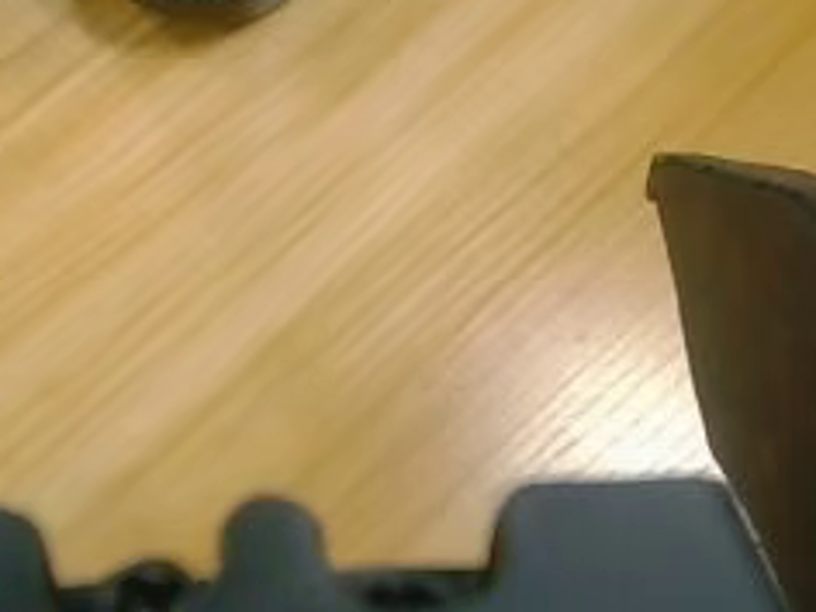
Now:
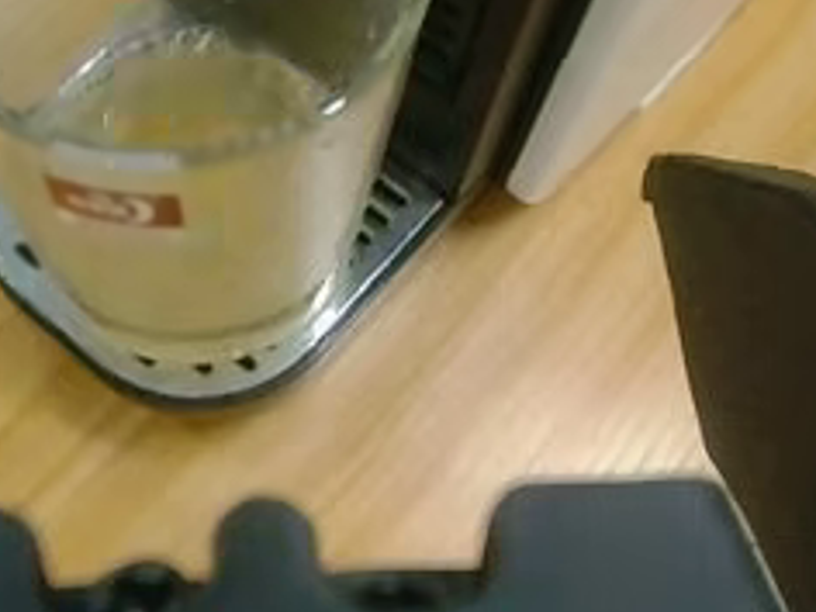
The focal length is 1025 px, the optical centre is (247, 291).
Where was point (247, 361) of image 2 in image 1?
out of view
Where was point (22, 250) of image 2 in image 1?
out of view
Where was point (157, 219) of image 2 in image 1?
out of view
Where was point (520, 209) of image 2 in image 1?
out of view
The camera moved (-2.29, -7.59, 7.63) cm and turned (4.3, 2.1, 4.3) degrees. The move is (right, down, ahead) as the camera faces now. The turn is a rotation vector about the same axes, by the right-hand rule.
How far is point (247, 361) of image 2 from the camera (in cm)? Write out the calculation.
In image 1: out of view, so can't triangulate
Estimated depth ≈ 19.7 cm
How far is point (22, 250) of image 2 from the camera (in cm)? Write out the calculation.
In image 1: out of view, so can't triangulate
Estimated depth ≈ 20.7 cm
